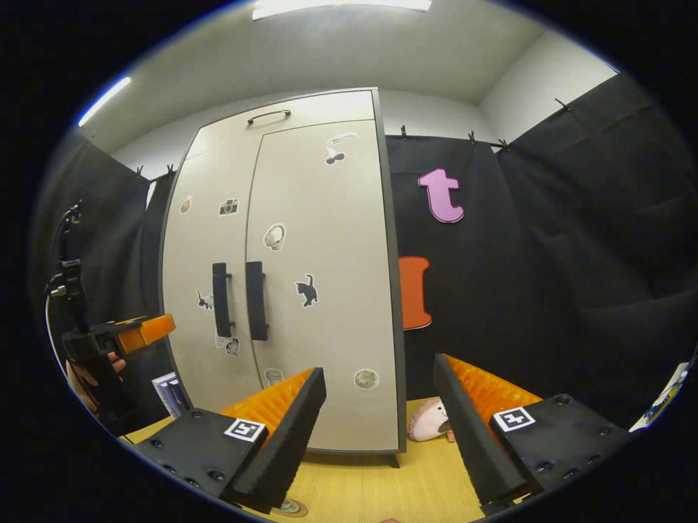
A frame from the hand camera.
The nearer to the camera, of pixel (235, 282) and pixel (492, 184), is pixel (235, 282).
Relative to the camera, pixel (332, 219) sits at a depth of 39 cm.
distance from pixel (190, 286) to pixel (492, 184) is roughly 121 cm
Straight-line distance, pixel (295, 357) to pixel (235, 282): 18 cm.
